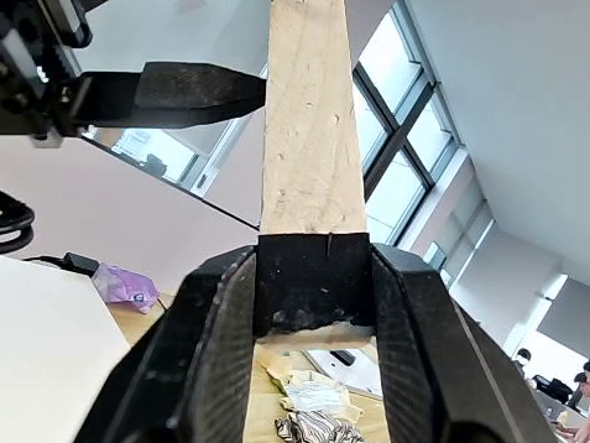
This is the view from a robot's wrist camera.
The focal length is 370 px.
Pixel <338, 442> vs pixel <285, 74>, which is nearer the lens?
Pretty sure it's pixel <285, 74>.

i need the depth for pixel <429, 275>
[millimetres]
Approximately 71mm.

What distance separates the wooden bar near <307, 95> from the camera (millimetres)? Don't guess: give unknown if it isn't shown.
About 120mm.

